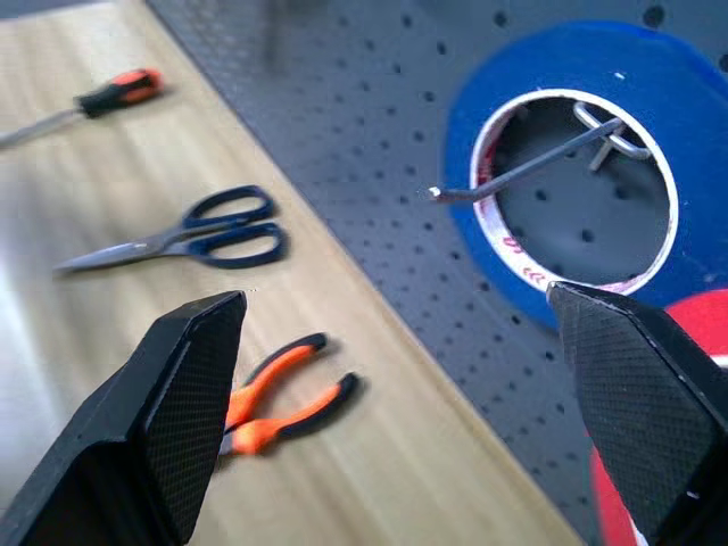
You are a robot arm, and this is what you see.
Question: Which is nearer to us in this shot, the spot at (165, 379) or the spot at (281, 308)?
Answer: spot at (165, 379)

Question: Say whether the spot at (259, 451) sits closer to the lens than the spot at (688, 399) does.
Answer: no

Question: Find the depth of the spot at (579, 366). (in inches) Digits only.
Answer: 3.6

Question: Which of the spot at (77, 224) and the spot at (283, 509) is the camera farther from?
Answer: spot at (77, 224)

